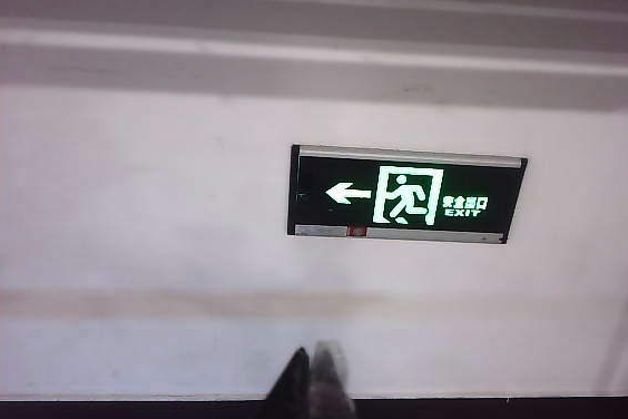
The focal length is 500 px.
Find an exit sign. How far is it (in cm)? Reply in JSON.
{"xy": [347, 191], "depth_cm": 80.3}
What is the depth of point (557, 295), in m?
0.94
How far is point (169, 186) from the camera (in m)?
0.79
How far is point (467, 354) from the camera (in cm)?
99.2
